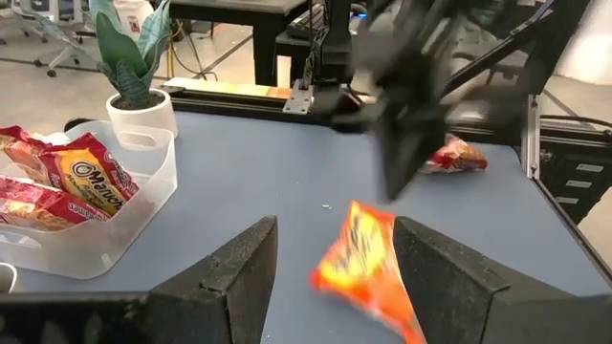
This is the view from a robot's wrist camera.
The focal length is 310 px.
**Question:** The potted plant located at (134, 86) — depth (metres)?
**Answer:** 0.48

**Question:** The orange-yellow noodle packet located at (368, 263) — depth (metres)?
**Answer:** 0.31

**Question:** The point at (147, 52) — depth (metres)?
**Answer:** 0.46

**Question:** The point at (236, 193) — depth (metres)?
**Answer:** 0.45

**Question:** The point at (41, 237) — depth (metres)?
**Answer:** 0.27

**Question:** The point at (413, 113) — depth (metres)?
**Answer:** 0.26

